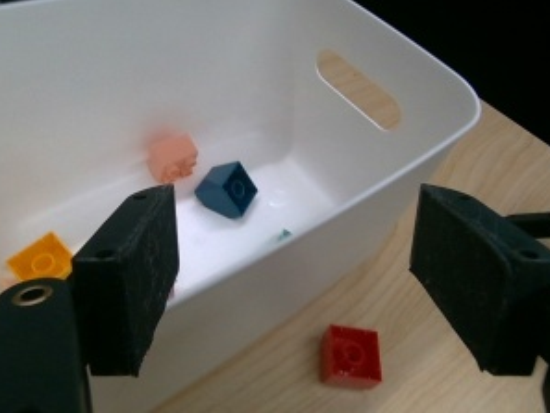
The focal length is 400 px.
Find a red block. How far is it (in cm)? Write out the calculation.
Pixel: (350, 371)
Edges: (350, 328), (350, 387)
Apparent size = 387 - 328 = 59 px
Physical size ~ 3.4 cm
Depth = focal length * physical size / apparent size = 400 * 3.4 / 59 = 23.1 cm
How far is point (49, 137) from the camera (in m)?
0.26
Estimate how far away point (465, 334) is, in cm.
8.0
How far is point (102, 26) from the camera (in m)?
0.23
